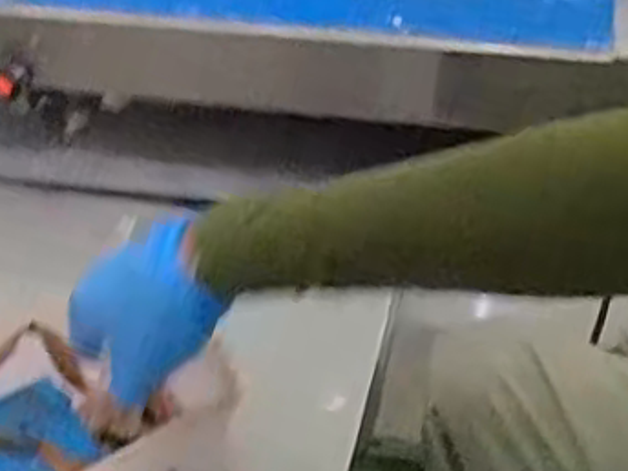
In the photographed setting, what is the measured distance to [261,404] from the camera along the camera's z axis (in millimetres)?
735

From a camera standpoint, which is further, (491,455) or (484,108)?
(484,108)

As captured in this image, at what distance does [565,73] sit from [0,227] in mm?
497

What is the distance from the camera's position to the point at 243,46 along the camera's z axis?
0.845 metres

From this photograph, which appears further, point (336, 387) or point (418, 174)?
point (336, 387)

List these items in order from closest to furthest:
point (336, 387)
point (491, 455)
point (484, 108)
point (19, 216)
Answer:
point (491, 455)
point (336, 387)
point (484, 108)
point (19, 216)

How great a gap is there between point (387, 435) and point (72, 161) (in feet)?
1.610

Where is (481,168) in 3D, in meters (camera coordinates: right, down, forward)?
(0.079, -0.032, 0.491)

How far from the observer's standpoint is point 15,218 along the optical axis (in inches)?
35.86

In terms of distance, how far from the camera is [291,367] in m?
0.735

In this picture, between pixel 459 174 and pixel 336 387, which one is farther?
pixel 336 387

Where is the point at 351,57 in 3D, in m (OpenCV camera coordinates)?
(0.030, -0.143, 0.829)

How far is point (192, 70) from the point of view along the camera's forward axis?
0.874 m

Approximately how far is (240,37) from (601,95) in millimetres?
288

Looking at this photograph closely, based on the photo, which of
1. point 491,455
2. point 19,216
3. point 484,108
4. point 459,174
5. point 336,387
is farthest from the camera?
point 19,216

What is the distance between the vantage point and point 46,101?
934 mm

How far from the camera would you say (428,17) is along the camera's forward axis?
32.58 inches

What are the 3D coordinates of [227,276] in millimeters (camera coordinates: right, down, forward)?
(-44, 21, 524)

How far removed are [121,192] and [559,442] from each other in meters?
0.446

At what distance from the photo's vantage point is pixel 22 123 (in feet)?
3.092

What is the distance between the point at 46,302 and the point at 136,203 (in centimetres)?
11.5

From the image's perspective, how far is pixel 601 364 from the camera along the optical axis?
0.686m

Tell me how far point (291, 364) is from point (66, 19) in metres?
0.354
